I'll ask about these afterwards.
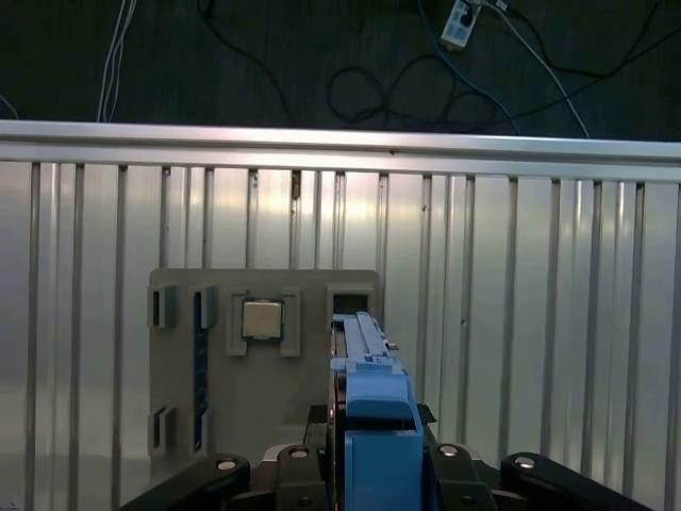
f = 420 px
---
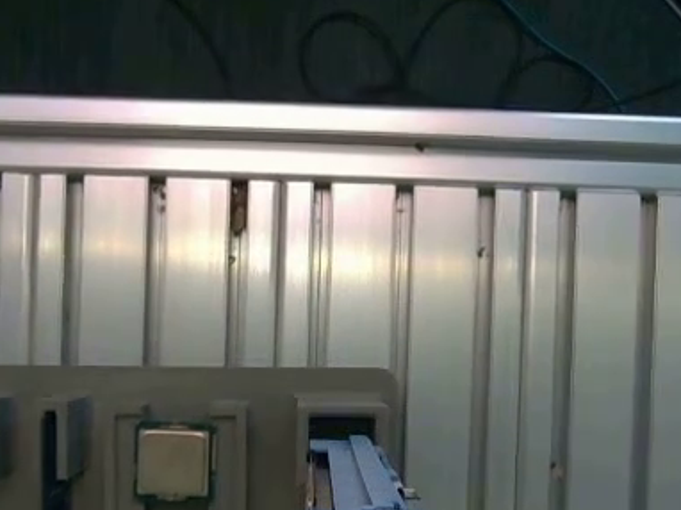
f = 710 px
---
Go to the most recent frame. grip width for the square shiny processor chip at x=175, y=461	3.4 centimetres.
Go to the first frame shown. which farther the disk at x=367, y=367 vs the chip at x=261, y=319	The chip.
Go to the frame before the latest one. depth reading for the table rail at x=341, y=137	38.5 centimetres.
